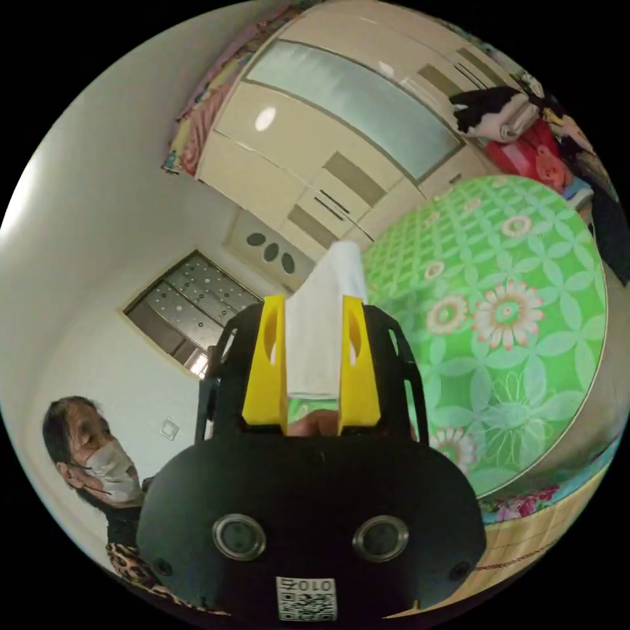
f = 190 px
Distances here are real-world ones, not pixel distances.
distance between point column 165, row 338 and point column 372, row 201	2.80 meters.
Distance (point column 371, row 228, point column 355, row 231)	0.13 meters.
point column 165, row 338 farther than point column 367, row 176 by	0.97 meters.
